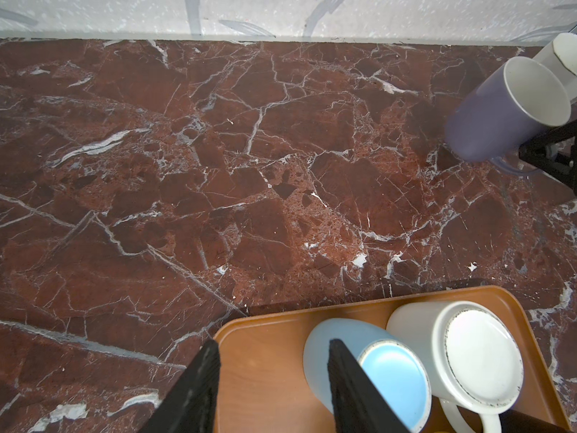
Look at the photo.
Between the purple mug seen at (x=491, y=116) and the brown tray seen at (x=258, y=374), the greater distance from the camera belongs to the purple mug.
Point (x=76, y=79) is at a depth of 335 millimetres.
The estimated distance from point (x=186, y=91) to the brown tray seen at (x=258, y=374) is 370 millimetres.
The distance from the camera to point (x=210, y=152) exceeds that to point (x=60, y=390) by 111 millimetres.
Looking through the camera, point (x=534, y=289) is about 347 millimetres away.
The distance between the lens and point (x=186, y=91) is 359 millimetres.
Point (x=277, y=104) has a depth from the camera of 379 millimetres.
